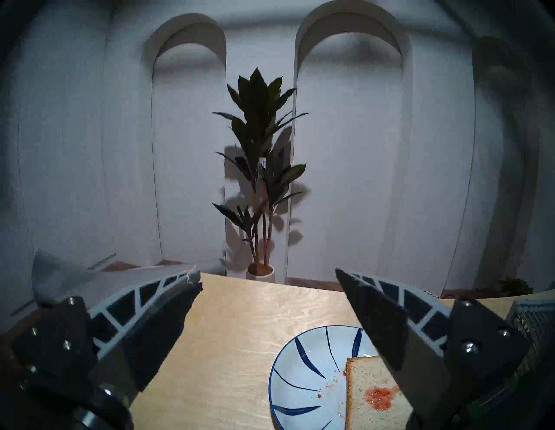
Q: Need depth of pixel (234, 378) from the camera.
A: Pixel (234, 378) lies at roughly 10.1 inches from the camera.
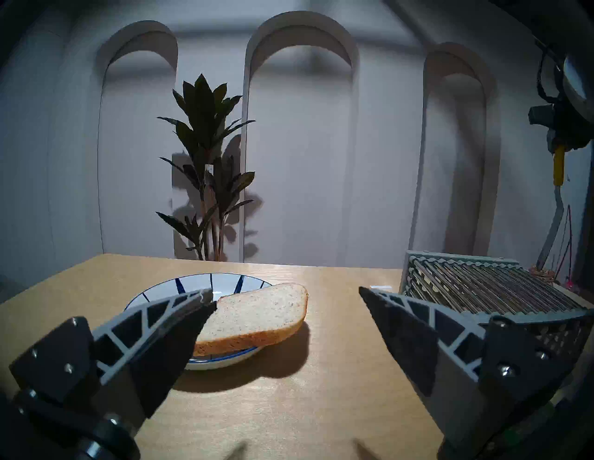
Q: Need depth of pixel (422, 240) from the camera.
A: Pixel (422, 240) lies at roughly 73.8 inches from the camera.
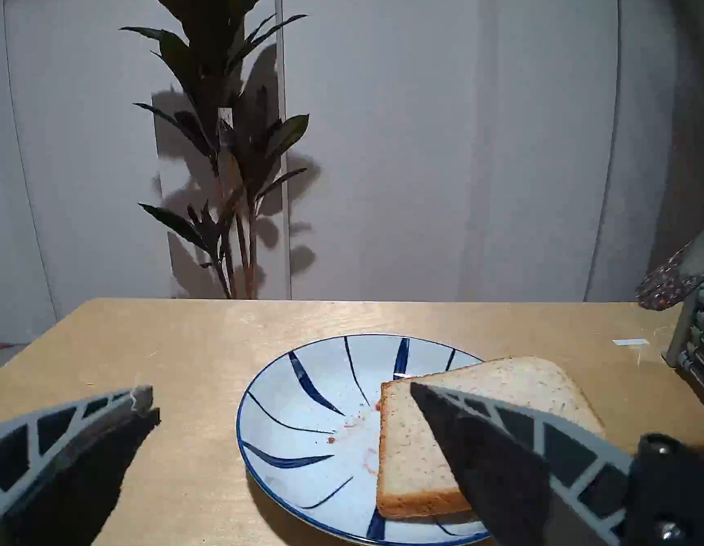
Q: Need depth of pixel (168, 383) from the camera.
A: Pixel (168, 383) lies at roughly 13.2 inches from the camera.
